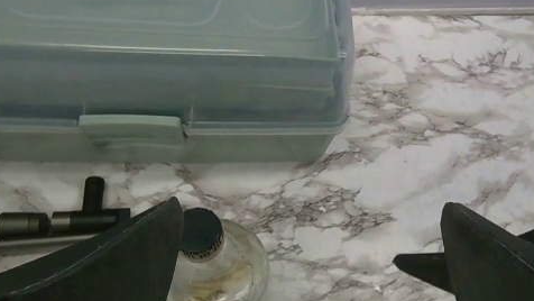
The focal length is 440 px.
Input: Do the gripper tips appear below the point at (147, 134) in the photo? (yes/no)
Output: yes
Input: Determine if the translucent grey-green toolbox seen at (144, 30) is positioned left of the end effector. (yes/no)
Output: yes
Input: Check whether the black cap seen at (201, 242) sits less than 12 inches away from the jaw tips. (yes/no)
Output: yes
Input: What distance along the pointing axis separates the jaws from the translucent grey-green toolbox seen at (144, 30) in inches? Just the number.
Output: 9.0
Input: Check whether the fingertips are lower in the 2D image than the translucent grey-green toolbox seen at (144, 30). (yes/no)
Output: yes
